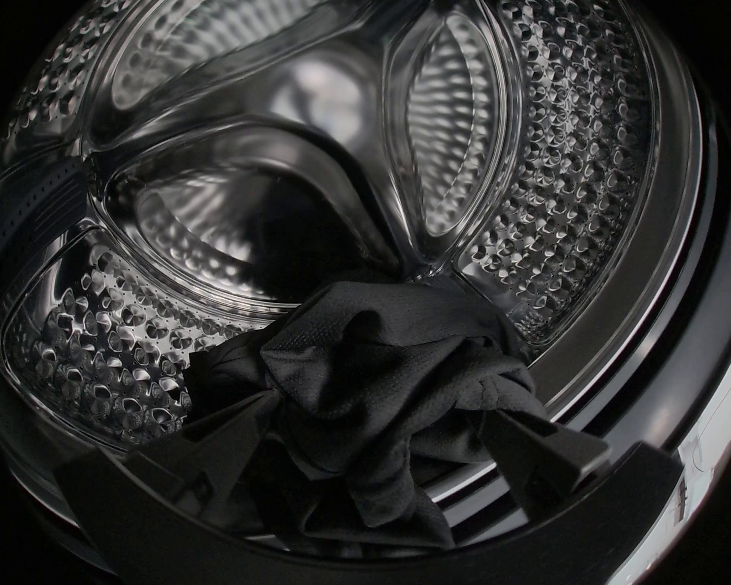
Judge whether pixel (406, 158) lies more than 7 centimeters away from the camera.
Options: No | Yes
Yes
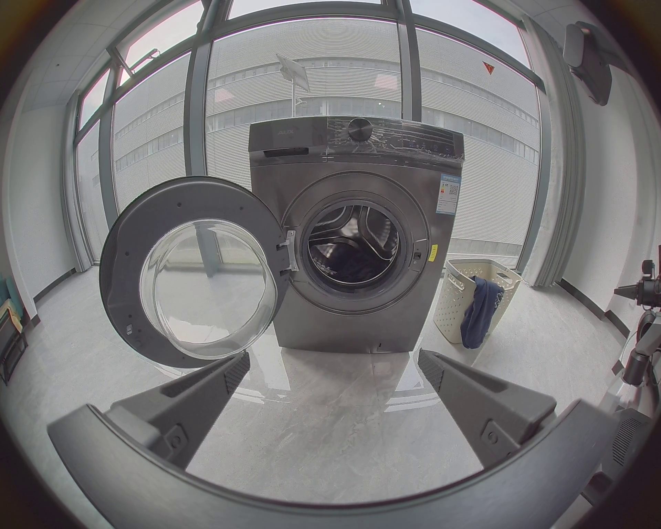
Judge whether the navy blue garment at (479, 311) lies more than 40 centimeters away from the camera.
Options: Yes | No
Yes
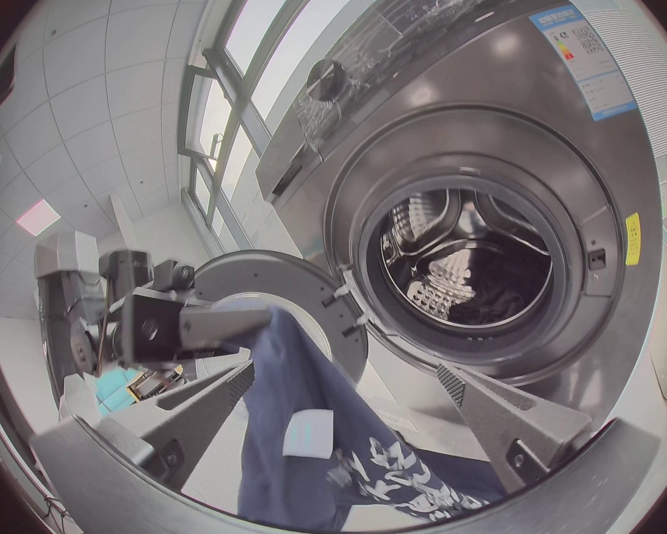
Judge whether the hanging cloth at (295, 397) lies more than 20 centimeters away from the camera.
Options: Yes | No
No
